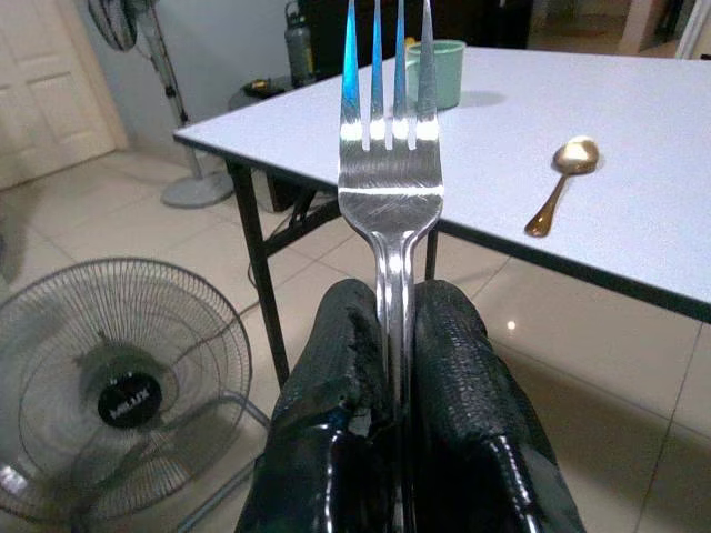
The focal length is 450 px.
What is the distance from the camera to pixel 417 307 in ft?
0.293

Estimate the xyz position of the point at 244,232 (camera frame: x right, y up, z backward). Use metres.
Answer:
(-0.175, 0.046, -0.702)

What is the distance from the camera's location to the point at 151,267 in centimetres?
70.7

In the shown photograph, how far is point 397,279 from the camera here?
0.310 ft

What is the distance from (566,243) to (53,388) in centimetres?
70.3

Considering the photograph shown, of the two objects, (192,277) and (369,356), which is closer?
(369,356)

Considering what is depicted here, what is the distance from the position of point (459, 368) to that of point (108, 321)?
0.739 meters

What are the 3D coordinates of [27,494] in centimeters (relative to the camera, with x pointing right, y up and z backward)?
(-46.7, -32.9, -63.8)

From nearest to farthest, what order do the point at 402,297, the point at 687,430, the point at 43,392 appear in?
the point at 402,297
the point at 43,392
the point at 687,430

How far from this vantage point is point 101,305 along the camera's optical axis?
0.679 metres

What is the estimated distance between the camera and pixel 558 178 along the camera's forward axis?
0.421 meters

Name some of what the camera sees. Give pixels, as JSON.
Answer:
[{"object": "silver metal fork", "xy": [388, 144]}]

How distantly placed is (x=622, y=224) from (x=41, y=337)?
73.4 centimetres

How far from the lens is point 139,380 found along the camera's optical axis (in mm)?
700

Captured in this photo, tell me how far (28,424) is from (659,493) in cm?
105.5

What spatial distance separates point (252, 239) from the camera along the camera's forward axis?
0.704 m

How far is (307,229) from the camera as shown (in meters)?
0.788

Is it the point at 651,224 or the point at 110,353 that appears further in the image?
the point at 110,353
